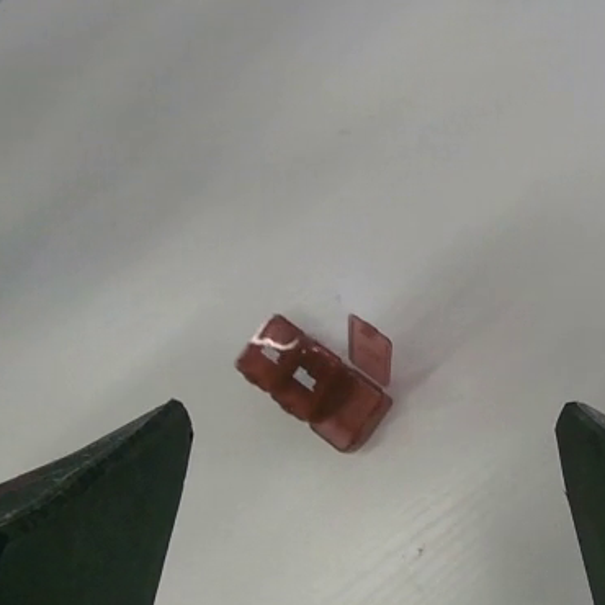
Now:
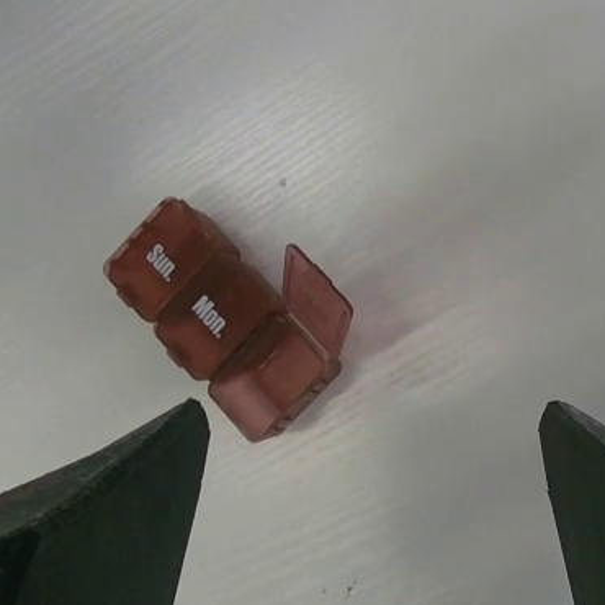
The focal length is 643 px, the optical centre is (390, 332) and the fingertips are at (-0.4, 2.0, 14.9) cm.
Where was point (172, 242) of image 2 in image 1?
[276, 340]
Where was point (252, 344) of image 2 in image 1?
[334, 392]
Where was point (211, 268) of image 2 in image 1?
[303, 350]
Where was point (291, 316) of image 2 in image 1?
[355, 368]
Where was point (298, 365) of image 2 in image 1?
[363, 403]
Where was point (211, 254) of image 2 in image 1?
[302, 341]
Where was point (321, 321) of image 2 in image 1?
[374, 362]
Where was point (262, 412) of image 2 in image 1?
[343, 438]
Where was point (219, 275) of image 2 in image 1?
[308, 353]
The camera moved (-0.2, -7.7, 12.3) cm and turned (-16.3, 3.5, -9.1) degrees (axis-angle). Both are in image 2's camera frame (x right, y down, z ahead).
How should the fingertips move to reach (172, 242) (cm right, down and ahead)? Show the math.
In image 1: (276, 340)
Lens distortion: small
With the camera's turn undone = (276, 340) rotated by (16.3, -3.5, 9.1) degrees = (244, 129)
Parallax in y = 129 - 242 = -113 px
Pixels from centre = 129 - 332 = -203 px
Depth = (focal length * move down - pixels from centre * move ahead) / parallax = (643 * (-7.7) - (-203) * 12.3) / (-113) = (-4951.1 - (-2496.9)) / (-113) = -2454.2 / (-113) = 21.7 cm
Right of the camera = (x - centre x) * depth / focal length = (172 - 390) * 21.7 / 643 = -7.4 cm
Down from the camera = (y - centre y) * depth / focal length = (242 - 332) * 21.7 / 643 = -3.0 cm
From the fingertips = (right, down, depth) - fingertips = (-7.4, -3.0, 21.7) - (-0.4, 2.0, 14.9) = (-7.0, -5.0, 6.8) cm
Is that point where the fingertips would close? no
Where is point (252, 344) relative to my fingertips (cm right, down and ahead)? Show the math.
In image 1: (334, 392)
Lens distortion: small
With the camera's turn undone = (334, 392) rotated by (16.3, -3.5, 9.1) degrees = (299, 195)
Parallax in y = 195 - 344 = -149 px
Pixels from centre = 195 - 332 = -137 px
Depth = (focal length * move down - pixels from centre * move ahead) / parallax = (643 * (-7.7) - (-137) * 12.3) / (-149) = (-4951.1 - (-1685.1)) / (-149) = -3266 / (-149) = 21.9 cm
Right of the camera = (x - centre x) * depth / focal length = (252 - 390) * 21.9 / 643 = -4.7 cm
Down from the camera = (y - centre y) * depth / focal length = (344 - 332) * 21.9 / 643 = 0.4 cm
From the fingertips = (right, down, depth) - fingertips = (-4.7, 0.4, 21.9) - (-0.4, 2.0, 14.9) = (-4.3, -1.6, 7.0) cm
Is that point where the fingertips would close? no
